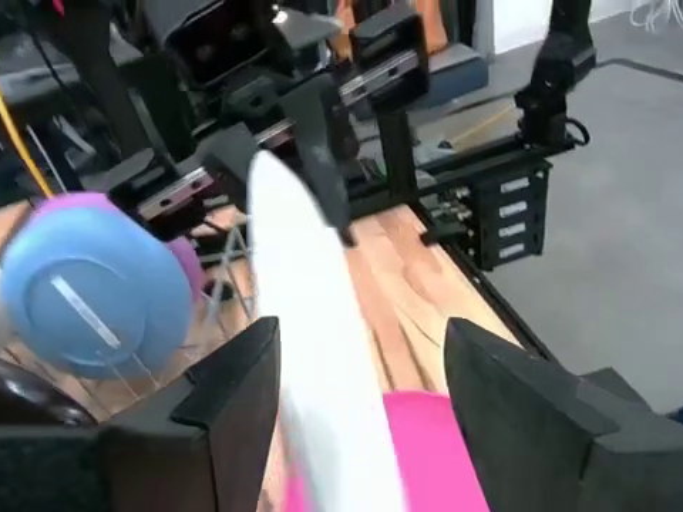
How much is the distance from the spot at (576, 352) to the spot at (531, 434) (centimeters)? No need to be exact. 121 cm
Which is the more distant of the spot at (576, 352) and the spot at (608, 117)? the spot at (608, 117)
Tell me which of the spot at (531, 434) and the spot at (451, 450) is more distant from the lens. the spot at (451, 450)
